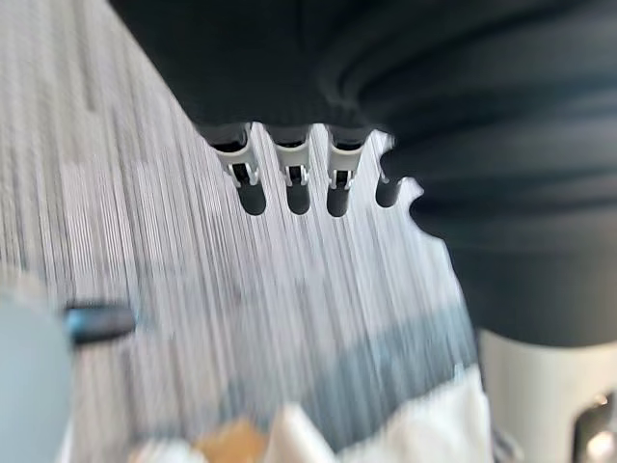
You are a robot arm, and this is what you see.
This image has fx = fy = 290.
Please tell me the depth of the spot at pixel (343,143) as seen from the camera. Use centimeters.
13.1 cm
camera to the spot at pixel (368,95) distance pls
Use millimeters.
62 mm
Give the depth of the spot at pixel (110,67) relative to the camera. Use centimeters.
57.2 cm
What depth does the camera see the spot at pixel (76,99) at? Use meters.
0.534 m
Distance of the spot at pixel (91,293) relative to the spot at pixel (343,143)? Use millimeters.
539 mm
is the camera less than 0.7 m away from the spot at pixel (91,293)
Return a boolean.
True
